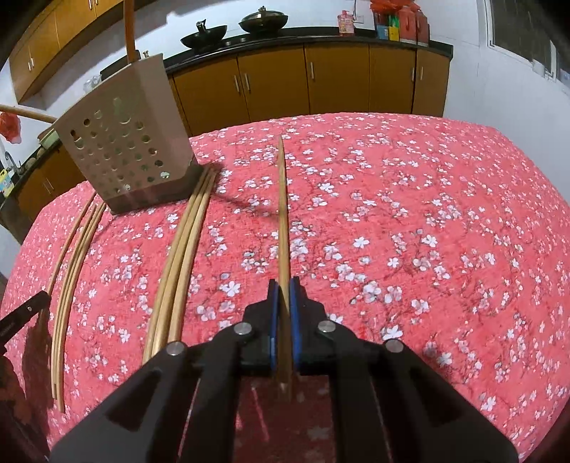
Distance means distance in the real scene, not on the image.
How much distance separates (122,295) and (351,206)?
20.2cm

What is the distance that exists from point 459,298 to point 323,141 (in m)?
0.218

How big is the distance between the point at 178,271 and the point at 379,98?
155.3cm

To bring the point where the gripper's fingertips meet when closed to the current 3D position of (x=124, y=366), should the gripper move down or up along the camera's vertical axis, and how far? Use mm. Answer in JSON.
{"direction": "down", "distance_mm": 56}

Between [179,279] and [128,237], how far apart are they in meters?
0.097

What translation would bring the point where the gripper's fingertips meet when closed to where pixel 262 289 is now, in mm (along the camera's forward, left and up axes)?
(3, 15, 1)

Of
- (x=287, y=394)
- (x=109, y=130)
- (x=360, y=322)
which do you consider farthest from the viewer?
(x=109, y=130)

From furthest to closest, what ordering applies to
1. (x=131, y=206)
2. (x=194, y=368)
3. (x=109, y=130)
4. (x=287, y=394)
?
(x=131, y=206), (x=109, y=130), (x=287, y=394), (x=194, y=368)

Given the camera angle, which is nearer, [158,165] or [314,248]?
[314,248]

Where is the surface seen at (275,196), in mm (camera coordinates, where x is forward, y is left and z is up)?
(187, 8, 31)

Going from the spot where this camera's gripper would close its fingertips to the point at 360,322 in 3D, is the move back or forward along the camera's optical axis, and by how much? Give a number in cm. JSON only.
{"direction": "back", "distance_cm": 1.9}

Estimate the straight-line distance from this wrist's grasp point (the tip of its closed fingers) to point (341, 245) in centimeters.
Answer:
5.0

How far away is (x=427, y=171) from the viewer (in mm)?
191

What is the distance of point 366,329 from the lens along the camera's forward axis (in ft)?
0.351

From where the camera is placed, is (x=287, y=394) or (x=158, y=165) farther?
(x=158, y=165)

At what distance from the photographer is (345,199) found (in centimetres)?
17.5

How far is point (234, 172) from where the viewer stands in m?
0.220

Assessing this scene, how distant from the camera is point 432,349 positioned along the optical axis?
90 millimetres

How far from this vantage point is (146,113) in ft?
0.430

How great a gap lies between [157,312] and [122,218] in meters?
0.145

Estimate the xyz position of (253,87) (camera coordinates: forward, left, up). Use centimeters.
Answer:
(104.4, 17.5, 82.4)

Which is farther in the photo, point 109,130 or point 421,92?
point 421,92

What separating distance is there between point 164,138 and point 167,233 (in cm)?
8.3

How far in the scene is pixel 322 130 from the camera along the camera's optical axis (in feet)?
0.864

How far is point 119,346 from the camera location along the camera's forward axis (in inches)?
4.28

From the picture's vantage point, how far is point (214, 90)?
1.009m

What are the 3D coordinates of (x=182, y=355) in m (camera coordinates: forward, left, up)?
(0.061, 0.035, -0.043)
